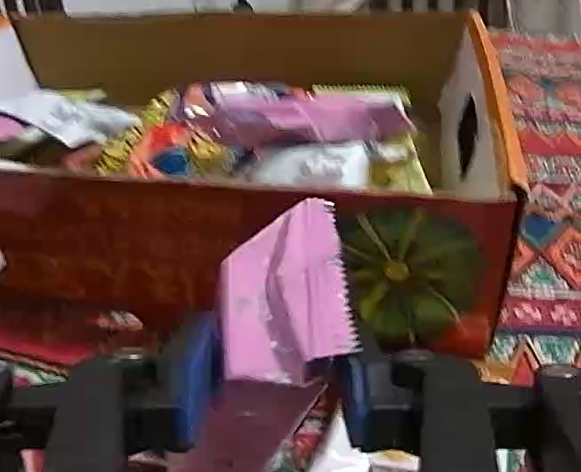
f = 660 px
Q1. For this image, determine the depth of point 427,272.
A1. Looks like 21.1 cm.

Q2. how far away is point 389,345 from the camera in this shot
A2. It's 23.2 cm away.

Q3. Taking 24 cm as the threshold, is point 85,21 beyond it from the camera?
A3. yes

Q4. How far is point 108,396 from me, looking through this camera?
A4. 8.4 cm.

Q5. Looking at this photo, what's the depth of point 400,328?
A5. I'd estimate 22.6 cm.

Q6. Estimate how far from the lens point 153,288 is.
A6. I'd estimate 24.0 cm.

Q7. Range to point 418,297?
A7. Maybe 21.8 cm.

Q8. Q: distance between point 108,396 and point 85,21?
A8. Somewhere around 40.0 cm.

